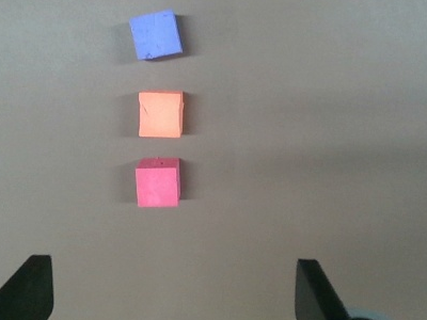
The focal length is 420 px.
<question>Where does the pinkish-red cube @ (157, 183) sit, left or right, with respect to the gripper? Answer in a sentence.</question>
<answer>The lateral correction needed for the pinkish-red cube @ (157, 183) is to the left.</answer>
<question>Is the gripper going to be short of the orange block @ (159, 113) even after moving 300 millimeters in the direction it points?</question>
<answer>yes</answer>
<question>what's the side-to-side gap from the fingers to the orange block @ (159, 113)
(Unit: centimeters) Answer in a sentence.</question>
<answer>The side-to-side move that centers the gripper on the orange block @ (159, 113) is 5.0 centimeters to the left.</answer>
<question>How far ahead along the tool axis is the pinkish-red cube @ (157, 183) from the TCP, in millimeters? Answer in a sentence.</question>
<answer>The axial distance from the jaws to the pinkish-red cube @ (157, 183) is 440 millimeters.</answer>
